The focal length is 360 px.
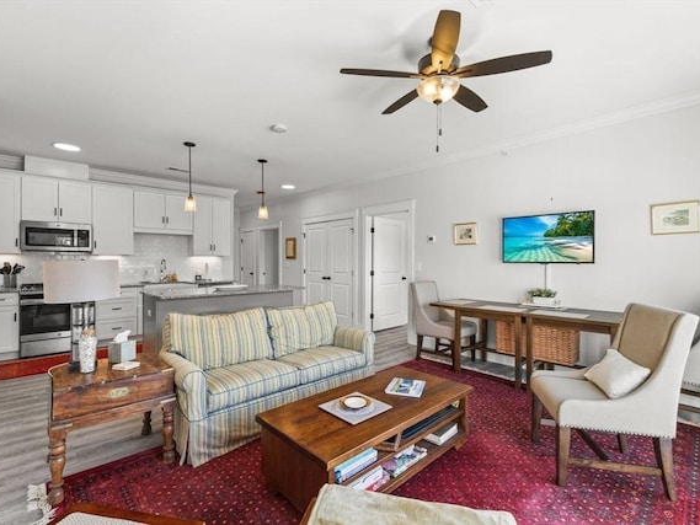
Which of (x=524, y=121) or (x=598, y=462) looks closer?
(x=598, y=462)

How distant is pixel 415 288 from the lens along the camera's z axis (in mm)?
4466

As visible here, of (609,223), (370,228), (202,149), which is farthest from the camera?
(370,228)

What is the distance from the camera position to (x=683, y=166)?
2.96 m

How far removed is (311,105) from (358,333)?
2.08m

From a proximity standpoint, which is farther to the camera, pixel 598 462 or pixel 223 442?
pixel 223 442

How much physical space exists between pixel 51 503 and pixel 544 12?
12.1ft

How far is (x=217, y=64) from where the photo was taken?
2.49m

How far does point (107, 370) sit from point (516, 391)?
3.28 meters

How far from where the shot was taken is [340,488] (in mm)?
1231

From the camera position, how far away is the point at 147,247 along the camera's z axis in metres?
6.07

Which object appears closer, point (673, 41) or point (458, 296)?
point (673, 41)

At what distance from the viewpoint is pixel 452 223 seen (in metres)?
4.58

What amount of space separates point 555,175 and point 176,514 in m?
4.17

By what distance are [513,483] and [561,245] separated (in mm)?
2512

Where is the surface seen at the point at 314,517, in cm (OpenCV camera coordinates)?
(-11, 79, 111)

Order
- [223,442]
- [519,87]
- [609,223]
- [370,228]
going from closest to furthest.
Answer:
[223,442] < [519,87] < [609,223] < [370,228]

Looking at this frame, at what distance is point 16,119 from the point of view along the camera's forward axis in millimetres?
3437

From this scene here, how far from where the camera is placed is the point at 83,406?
193 cm

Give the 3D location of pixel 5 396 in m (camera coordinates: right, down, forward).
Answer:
(-3.12, 1.22, 3.31)

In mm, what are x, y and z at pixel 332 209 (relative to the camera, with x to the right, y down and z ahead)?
(-297, -944, 6344)

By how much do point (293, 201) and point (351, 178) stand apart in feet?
6.10

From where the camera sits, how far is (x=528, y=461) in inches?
85.8
